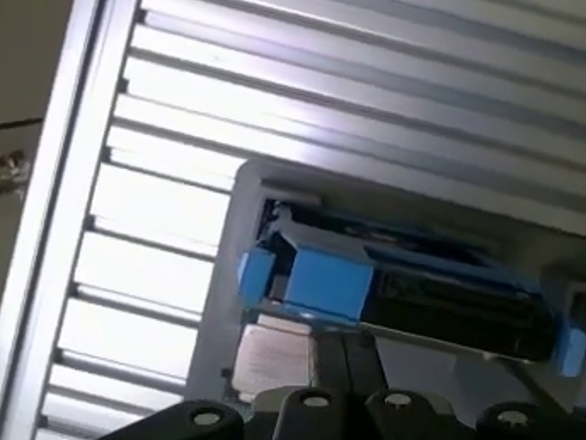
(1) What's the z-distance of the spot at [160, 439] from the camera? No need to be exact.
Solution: 11 cm.
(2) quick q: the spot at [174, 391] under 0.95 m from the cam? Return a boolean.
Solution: True
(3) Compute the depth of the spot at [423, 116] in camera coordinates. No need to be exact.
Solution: 37 cm from the camera.
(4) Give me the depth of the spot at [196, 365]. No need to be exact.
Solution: Looks like 38 cm.
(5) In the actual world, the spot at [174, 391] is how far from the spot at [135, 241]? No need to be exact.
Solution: Around 9 cm.
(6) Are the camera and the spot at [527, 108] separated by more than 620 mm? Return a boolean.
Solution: False
